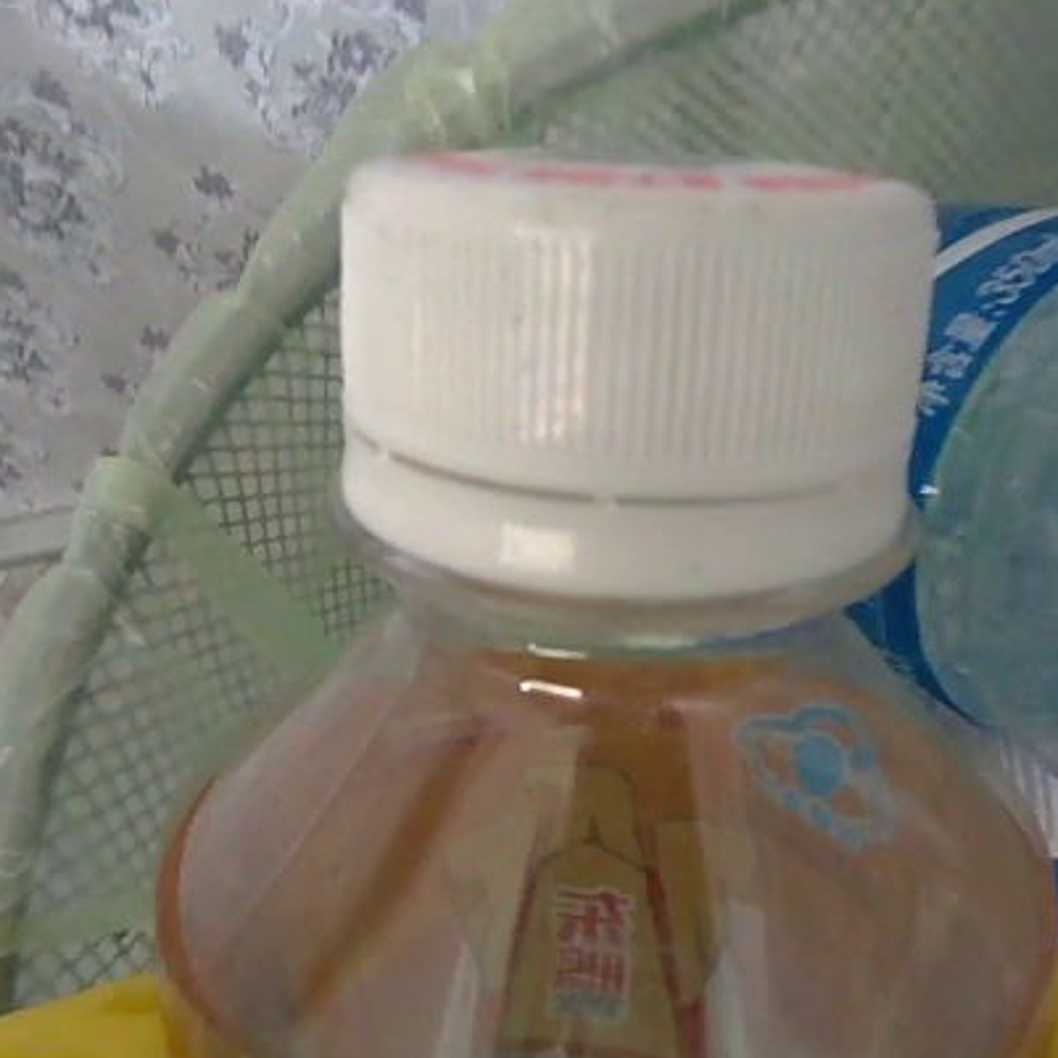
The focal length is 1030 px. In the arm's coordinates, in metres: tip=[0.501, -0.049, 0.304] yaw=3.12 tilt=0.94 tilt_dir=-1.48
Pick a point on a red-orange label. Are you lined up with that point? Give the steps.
Red-orange label: pixel (618, 840)
Going straight down, the gripper lands at: (592, 990)
Gap right in the picture ~ 0.008 m
Gap up in the picture ~ 0.003 m
Picture right, in the arm's axes = (cos(yaw), sin(yaw)) = (cos(3.12), sin(3.12)) = (-1.000, 0.022)
Picture up, in the arm's axes = (-sin(yaw), cos(yaw)) = (-0.022, -1.000)
Move = gap right * picture right + gap up * picture up = 0.008 * (-1.000, 0.022) + 0.003 * (-0.022, -1.000) = (-0.008, -0.003) m
Target = tip + move = (0.501, -0.049) + (-0.008, -0.003) = (0.493, -0.052) m
Length of the move = sqrt((-0.008)**2 + (-0.003)**2) = 0.009 m
Lined up (within 0.02 m)? 0.009 < 0.02, so yes
